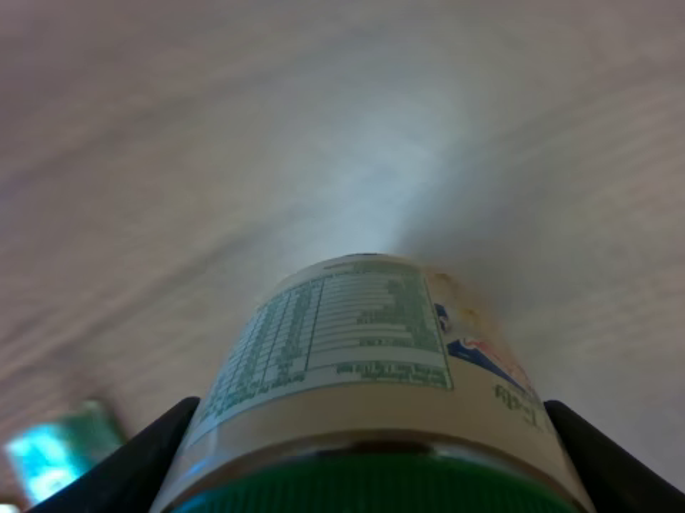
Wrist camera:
The estimated depth of the lid from the camera is 5.4 cm.
Measured sideways from the fingers, the position of the lid is 0.2 cm left.
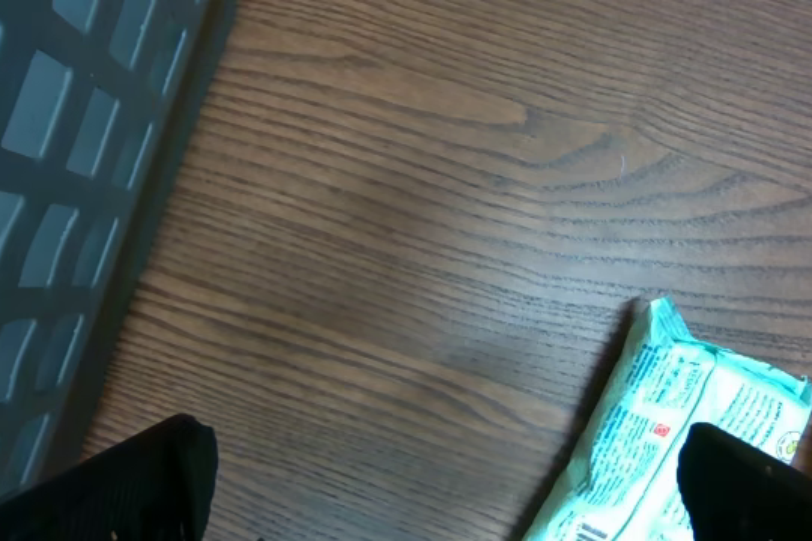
The estimated depth of the teal packet from the camera is 18.3 cm.
Measured sideways from the fingers, the position of the teal packet is 9.1 cm right.
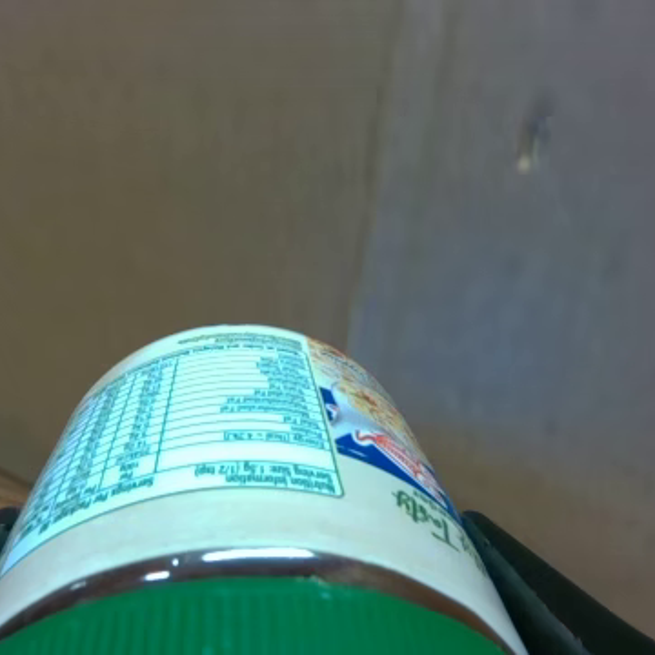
The estimated depth of the lid from the camera is 5.4 cm.
Measured sideways from the fingers, the position of the lid is 0.3 cm left.
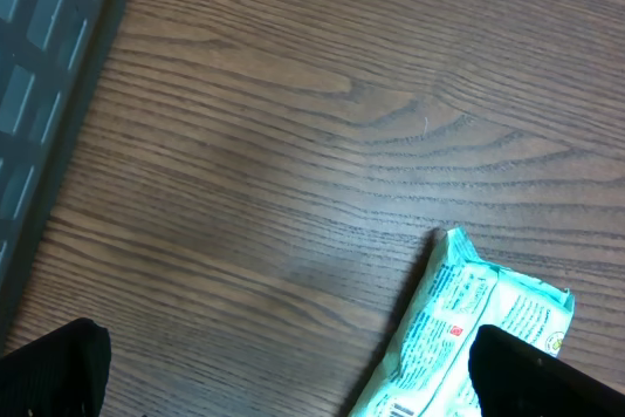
The estimated depth of the teal packet from the camera is 18.3 cm.
Measured sideways from the fingers, the position of the teal packet is 9.2 cm right.
